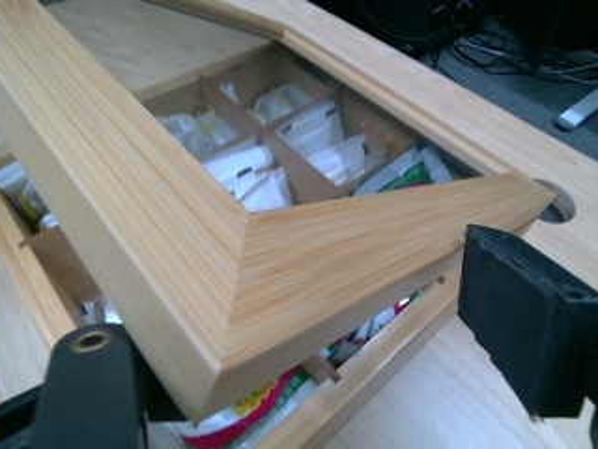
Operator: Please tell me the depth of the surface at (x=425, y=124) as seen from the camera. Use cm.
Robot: around 25.3 centimeters
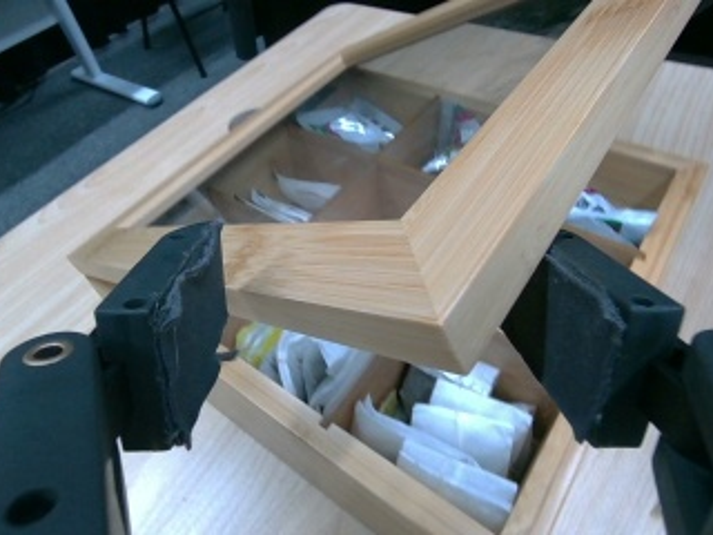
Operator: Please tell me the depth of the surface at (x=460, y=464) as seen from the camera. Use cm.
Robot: around 17.0 centimeters
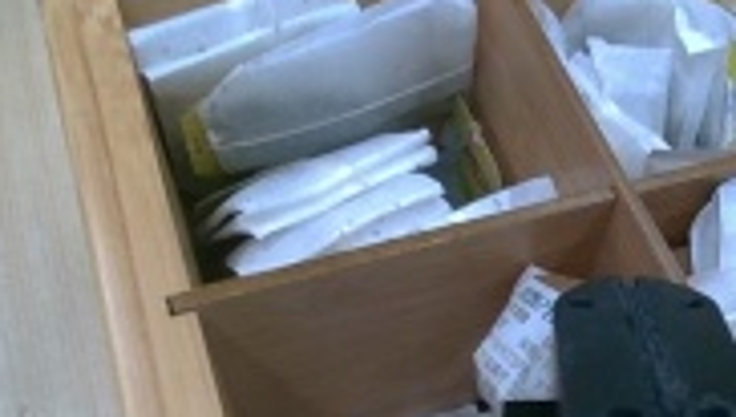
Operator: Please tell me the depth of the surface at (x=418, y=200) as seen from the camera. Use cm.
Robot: around 16.6 centimeters
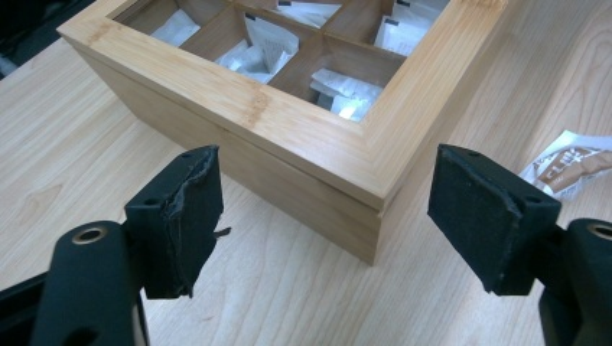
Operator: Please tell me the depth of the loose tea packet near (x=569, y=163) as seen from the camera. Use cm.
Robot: around 16.7 centimeters
